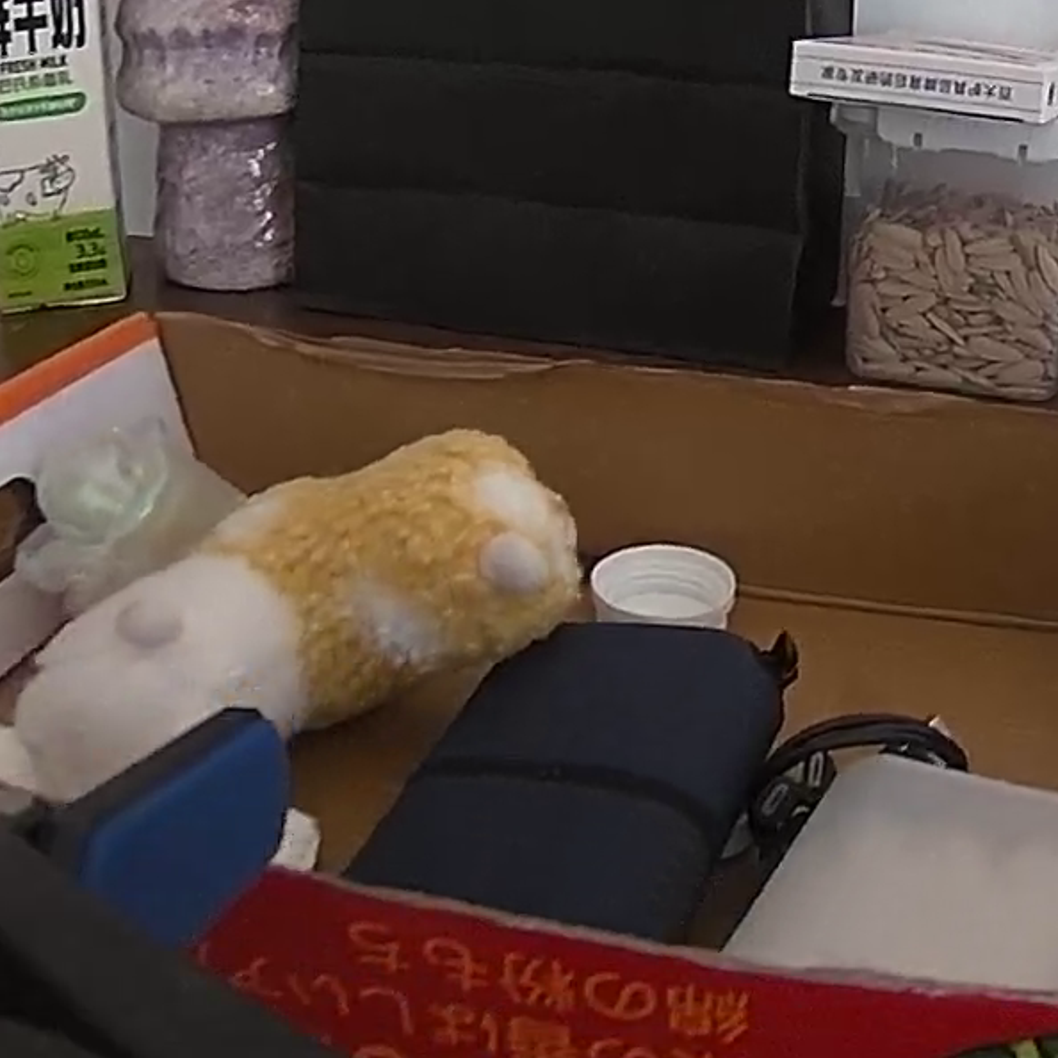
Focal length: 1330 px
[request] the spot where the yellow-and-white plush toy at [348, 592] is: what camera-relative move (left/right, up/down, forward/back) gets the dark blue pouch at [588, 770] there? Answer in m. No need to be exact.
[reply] left 0.06, up 0.03 and forward 0.03
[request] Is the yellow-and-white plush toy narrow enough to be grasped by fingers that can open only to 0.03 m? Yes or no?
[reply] no
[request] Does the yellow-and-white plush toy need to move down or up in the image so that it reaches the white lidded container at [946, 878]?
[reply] down
